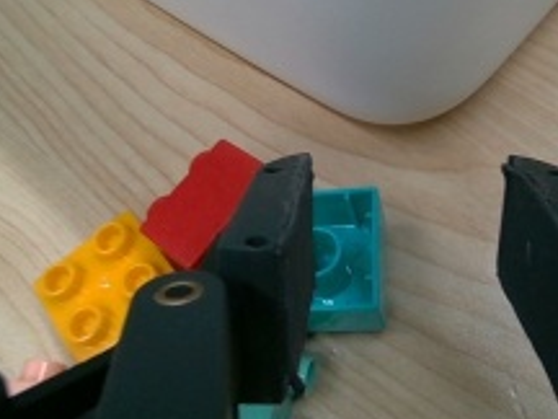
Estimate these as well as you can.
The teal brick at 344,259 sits 12.6 centimeters from the camera.
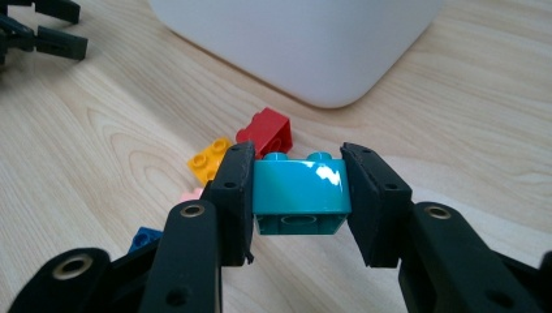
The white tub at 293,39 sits 16.8 centimeters from the camera.
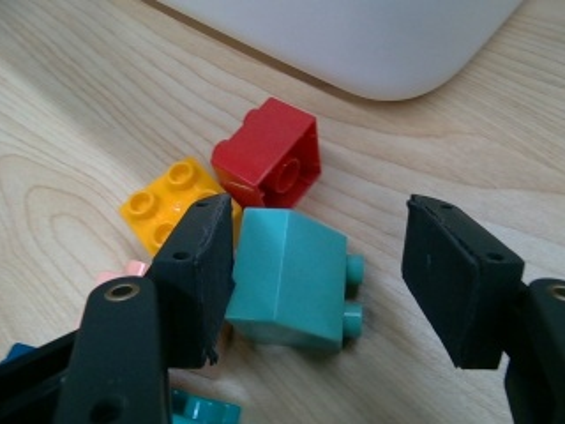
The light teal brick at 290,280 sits 8.8 centimeters from the camera.
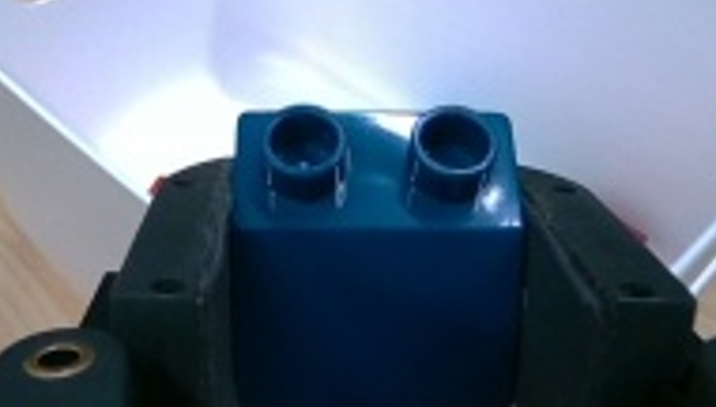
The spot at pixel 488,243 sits 9.4 centimeters from the camera.
